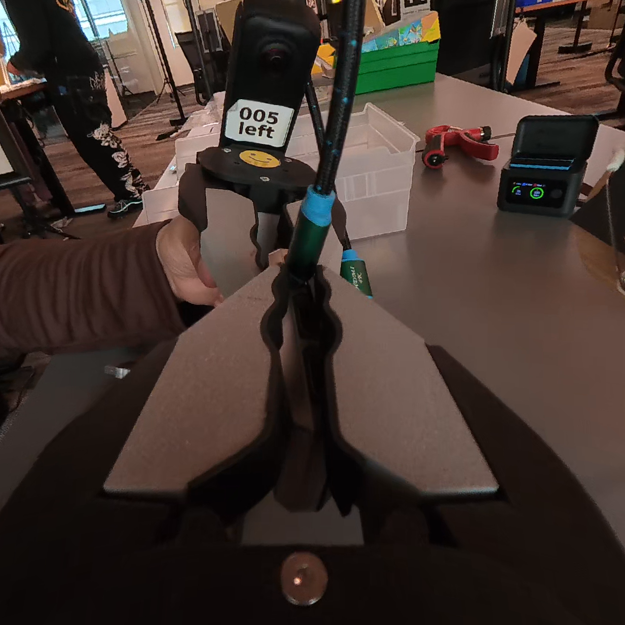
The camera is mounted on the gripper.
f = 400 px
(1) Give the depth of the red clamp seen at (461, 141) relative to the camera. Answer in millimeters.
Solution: 635 millimeters
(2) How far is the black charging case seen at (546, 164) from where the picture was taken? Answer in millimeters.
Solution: 420 millimeters
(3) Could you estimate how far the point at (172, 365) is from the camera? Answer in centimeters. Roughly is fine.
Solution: 9 centimeters
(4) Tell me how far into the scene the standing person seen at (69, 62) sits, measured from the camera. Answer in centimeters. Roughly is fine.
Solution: 214 centimeters
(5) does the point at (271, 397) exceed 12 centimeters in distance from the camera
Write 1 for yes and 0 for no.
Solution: 0
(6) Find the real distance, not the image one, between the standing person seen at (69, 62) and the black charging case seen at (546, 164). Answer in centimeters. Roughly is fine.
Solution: 265 centimeters
